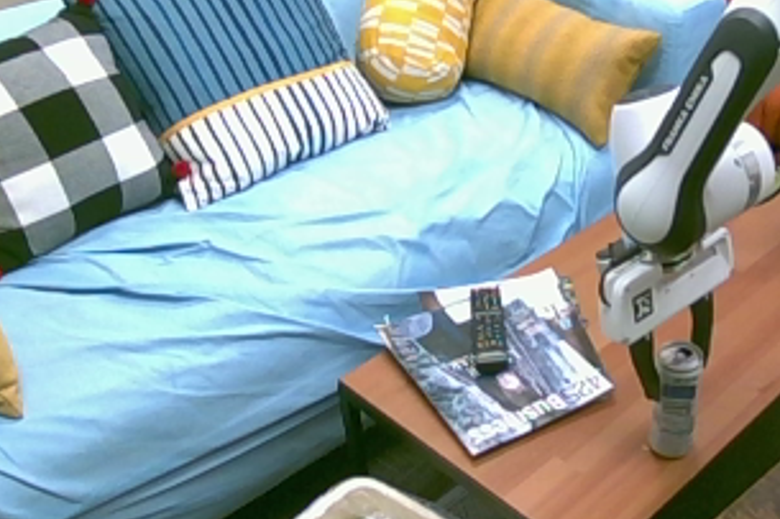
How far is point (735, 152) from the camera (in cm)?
97.4
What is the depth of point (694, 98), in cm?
87.2
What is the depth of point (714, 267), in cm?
116.5
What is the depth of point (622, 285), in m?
1.06
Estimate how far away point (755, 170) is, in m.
0.98
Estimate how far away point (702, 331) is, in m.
1.19
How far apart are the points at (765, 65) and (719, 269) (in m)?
0.38
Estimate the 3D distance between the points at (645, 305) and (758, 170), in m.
0.20
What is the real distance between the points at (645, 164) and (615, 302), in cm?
19.3
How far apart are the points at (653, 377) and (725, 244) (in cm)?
17.5
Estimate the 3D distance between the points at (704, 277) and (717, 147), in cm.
30.3
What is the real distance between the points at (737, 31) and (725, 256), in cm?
39.2
